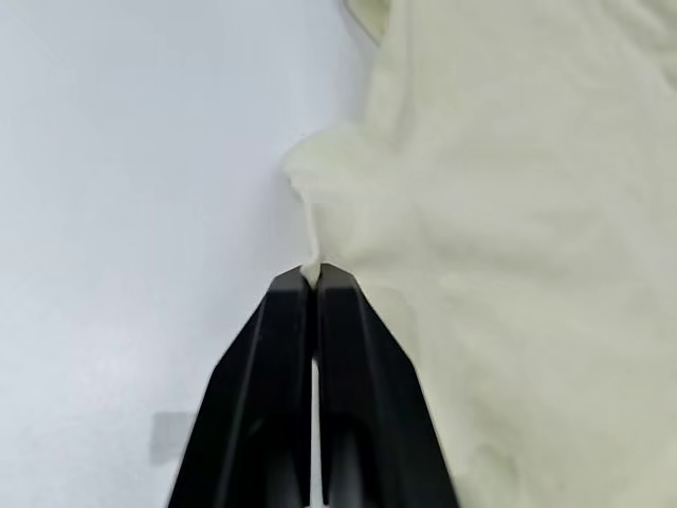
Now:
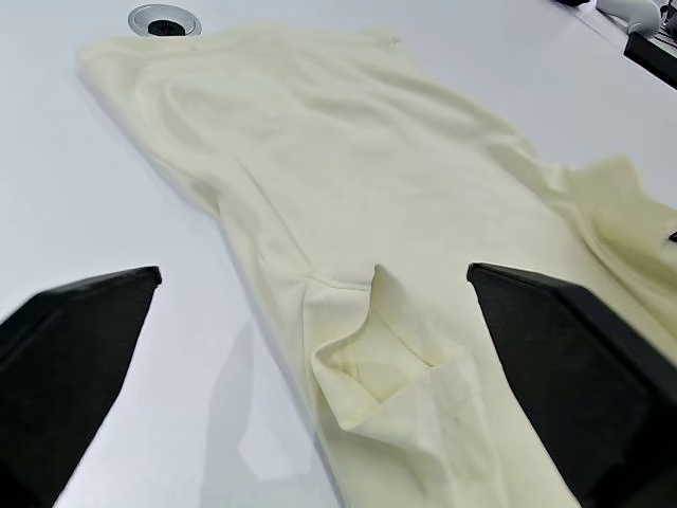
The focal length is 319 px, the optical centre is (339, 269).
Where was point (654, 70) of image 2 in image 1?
out of view
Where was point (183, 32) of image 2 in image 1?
out of view
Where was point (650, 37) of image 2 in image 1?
out of view
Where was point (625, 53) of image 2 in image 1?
out of view
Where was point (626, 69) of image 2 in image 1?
out of view
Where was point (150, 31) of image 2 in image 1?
out of view
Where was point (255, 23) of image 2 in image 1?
out of view
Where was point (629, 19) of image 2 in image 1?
out of view
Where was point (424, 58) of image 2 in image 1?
out of view
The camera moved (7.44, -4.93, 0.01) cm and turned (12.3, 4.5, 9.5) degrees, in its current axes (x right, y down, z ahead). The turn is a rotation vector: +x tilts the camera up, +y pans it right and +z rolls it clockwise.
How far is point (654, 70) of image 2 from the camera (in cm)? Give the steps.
Match in image 1: out of view, so can't triangulate
Depth ≈ 54.7 cm
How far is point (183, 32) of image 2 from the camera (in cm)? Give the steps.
Match in image 1: out of view, so can't triangulate
Depth ≈ 30.3 cm
